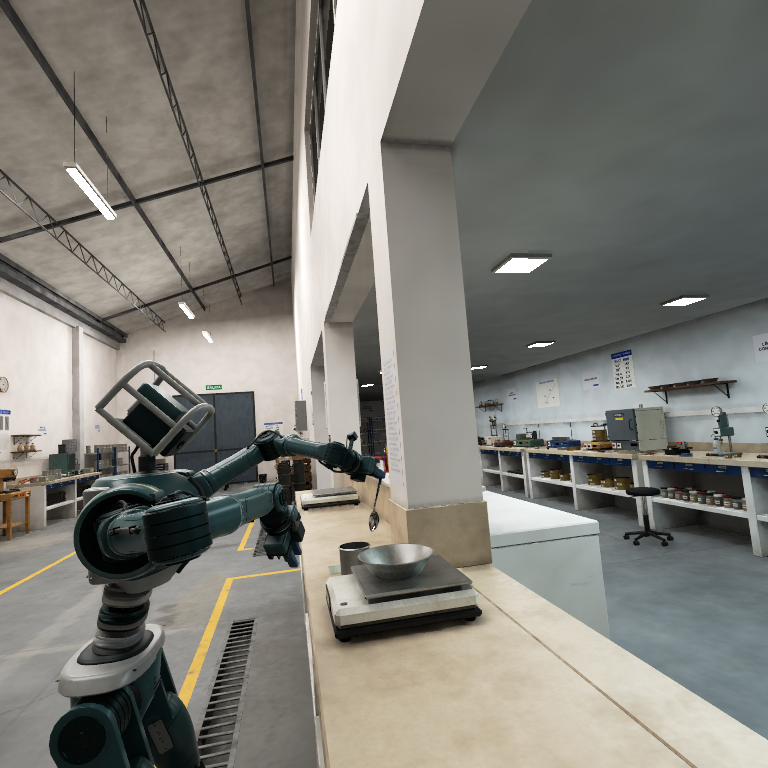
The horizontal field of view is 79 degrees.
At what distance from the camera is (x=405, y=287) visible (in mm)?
1648

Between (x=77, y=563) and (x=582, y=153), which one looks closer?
(x=582, y=153)

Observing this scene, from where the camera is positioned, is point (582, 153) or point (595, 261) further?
point (595, 261)

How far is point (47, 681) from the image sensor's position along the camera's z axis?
289.2 cm

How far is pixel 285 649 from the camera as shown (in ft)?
10.142

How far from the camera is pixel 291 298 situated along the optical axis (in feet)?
53.167

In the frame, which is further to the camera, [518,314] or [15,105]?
[15,105]

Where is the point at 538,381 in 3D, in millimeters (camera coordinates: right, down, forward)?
(2988, -48, 9002)

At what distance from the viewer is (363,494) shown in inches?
125.09

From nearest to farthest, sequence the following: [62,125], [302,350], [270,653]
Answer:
[270,653] < [62,125] < [302,350]

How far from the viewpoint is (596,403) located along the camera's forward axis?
289.37 inches

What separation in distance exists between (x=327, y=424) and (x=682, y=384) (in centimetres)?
426.7

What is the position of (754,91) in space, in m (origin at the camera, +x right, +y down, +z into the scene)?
(1.247, -0.984, 1.567)

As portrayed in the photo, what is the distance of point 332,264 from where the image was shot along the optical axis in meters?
3.415

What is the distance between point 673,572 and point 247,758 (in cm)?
366.0

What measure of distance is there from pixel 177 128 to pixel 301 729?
805.4 centimetres

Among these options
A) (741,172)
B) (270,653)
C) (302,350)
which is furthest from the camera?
(302,350)

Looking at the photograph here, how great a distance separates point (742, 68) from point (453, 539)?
1.756 meters

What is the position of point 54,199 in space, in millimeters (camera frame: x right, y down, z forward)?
(-5420, -3035, 7657)

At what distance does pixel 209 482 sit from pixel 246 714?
69.01 inches

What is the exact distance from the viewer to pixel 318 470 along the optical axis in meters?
6.927

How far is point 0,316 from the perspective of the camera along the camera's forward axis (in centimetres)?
886.2

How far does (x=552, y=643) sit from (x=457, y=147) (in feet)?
5.384
